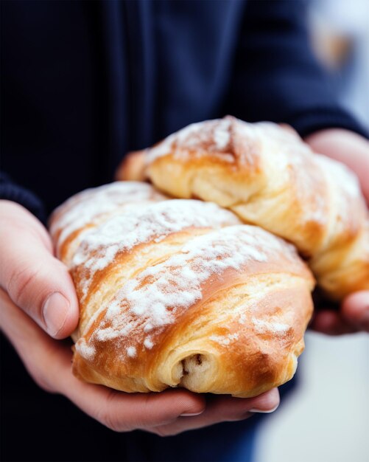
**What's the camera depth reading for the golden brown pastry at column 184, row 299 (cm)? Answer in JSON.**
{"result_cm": 29.2}

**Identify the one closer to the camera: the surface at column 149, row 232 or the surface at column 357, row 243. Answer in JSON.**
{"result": "surface at column 149, row 232"}

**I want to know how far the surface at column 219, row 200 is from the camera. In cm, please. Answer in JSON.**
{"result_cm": 34.6}

